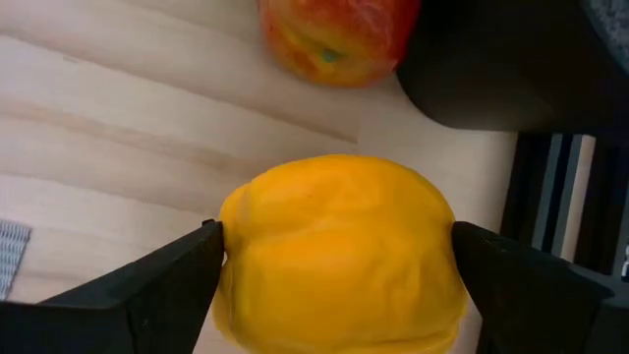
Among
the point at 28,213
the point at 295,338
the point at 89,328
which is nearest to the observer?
the point at 89,328

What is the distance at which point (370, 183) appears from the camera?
0.326 feet

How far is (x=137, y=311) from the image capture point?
0.061m

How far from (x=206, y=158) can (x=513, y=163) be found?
0.160m

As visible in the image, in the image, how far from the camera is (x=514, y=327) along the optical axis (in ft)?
0.259

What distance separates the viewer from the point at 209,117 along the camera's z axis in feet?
0.454

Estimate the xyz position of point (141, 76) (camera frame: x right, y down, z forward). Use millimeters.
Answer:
(-72, -43, 132)

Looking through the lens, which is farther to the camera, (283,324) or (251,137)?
(251,137)

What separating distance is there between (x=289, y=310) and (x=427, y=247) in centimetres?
4.5

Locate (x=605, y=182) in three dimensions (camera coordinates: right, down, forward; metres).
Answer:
(0.170, 0.002, 0.183)

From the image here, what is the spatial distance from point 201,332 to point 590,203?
0.218 meters

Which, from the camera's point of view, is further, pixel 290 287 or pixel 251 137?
pixel 251 137

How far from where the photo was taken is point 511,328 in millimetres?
80

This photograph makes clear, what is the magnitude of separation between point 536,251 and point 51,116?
17.3cm

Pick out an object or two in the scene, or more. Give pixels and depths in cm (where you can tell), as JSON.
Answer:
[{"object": "yellow pepper", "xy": [338, 256], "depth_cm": 8.9}, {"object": "red apple", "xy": [338, 35]}]

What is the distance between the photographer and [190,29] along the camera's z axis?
136 millimetres

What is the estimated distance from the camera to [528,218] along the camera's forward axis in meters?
0.166

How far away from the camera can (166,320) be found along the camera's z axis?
0.232 feet
